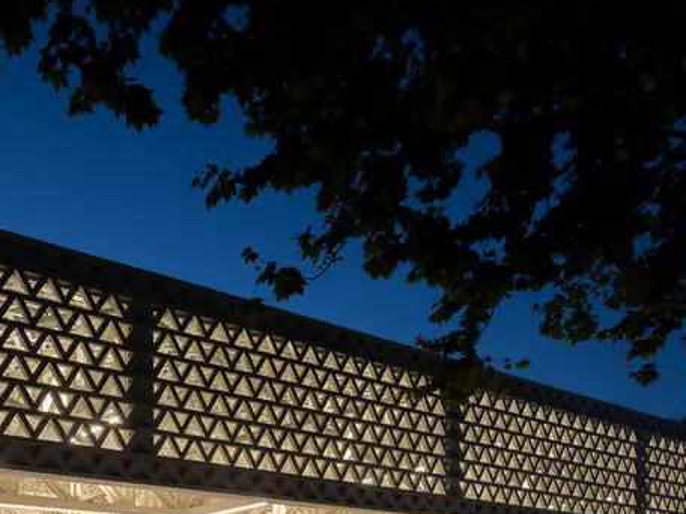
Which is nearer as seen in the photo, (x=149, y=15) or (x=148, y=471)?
(x=149, y=15)

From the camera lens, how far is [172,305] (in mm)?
31776

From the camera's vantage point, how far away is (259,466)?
33487mm

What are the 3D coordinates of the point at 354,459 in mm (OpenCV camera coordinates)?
(333, 6192, 36453)

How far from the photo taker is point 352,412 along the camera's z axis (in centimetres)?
3691

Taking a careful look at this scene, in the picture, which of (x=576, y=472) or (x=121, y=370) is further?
(x=576, y=472)

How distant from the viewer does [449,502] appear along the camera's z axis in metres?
39.6

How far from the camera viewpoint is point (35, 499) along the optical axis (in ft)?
101

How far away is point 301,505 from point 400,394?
228 inches

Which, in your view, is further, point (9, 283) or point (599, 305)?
point (9, 283)

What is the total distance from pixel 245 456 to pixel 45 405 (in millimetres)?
6996

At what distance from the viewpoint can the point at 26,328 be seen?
2787 centimetres

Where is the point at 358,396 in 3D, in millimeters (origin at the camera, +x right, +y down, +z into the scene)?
(476, 4350, 37293)

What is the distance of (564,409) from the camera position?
150ft

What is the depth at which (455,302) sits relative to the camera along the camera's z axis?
1066 centimetres

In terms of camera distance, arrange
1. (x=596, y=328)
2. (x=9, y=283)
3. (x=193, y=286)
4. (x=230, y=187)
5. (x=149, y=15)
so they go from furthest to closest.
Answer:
(x=193, y=286)
(x=9, y=283)
(x=596, y=328)
(x=230, y=187)
(x=149, y=15)

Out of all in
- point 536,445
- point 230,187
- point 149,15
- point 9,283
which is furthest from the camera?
point 536,445

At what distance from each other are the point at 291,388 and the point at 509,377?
512 inches

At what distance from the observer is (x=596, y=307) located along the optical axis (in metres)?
13.3

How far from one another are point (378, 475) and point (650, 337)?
26272 mm

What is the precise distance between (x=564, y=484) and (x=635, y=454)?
16.2 ft

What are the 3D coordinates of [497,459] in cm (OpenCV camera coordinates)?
(532, 707, 4213)

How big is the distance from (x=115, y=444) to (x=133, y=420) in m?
0.77
